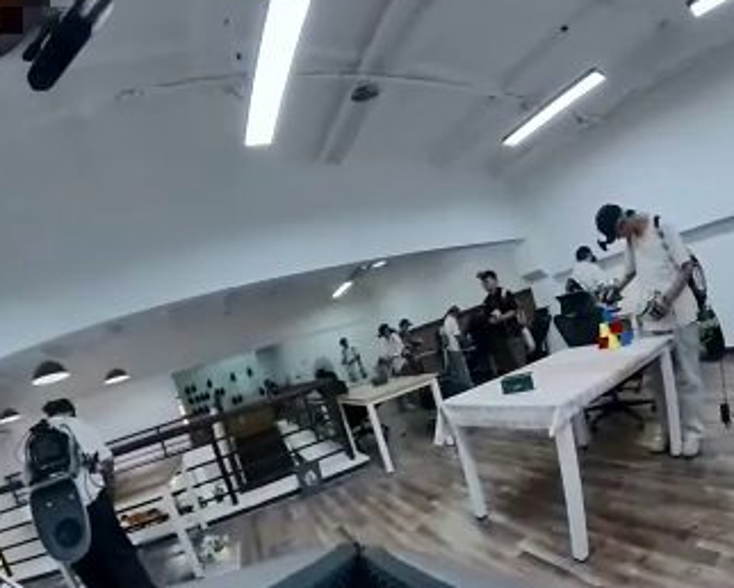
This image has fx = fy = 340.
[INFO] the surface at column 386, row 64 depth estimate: 3.29 m
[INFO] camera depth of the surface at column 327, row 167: 4.66 m
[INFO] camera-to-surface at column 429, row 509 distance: 2.20 m
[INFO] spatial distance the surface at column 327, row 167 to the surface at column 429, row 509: 4.24 m
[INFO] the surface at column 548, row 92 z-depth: 4.10 m
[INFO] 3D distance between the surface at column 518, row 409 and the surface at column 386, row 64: 3.40 m
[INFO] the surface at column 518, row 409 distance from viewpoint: 1.43 m
